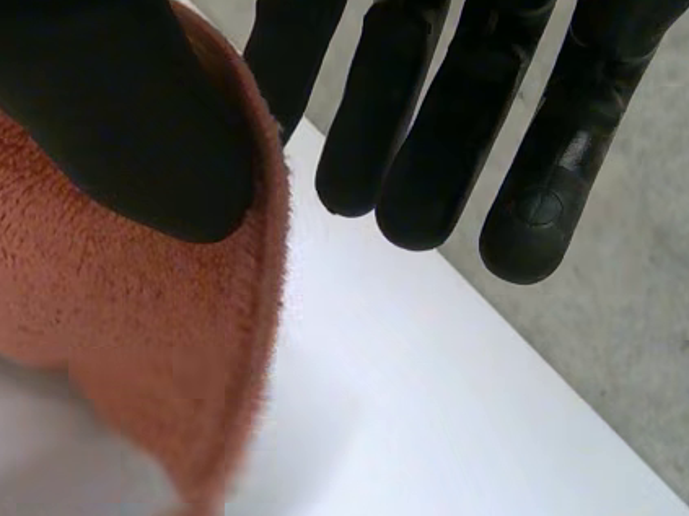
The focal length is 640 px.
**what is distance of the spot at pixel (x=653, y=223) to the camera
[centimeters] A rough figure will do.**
About 58cm

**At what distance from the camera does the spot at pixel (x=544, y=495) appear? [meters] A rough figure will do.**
About 0.43m

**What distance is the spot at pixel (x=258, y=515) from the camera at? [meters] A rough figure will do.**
About 0.26m

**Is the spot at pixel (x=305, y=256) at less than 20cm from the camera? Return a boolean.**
False

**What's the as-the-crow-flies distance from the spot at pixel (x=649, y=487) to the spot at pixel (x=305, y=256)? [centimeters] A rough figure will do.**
About 38cm

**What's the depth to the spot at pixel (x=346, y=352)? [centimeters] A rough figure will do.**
About 40cm

